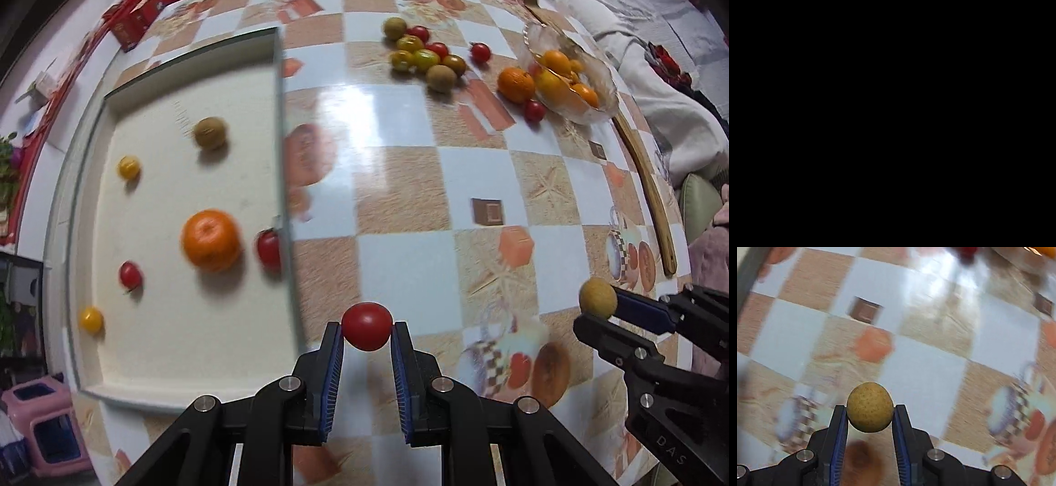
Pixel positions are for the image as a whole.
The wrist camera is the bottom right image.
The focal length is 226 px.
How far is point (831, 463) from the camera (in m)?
0.07
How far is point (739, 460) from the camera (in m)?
0.18
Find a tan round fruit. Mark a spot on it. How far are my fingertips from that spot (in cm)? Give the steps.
Where the fingertips would meet: at (870, 418), depth ≈ 12.9 cm
Tan round fruit: at (870, 412), depth ≈ 11.0 cm
Forward = object depth − fingertip depth = 11.0 − 12.9 = -1.9 cm
Right of the fingertips ≈ 0.0 cm
Down from the fingertips ≈ -0.8 cm
Straight-line distance = √(forward² + right² + down²) = √((-1.9)² + 0.0² + (-0.8)²) = 2.1 cm
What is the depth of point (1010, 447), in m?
0.15
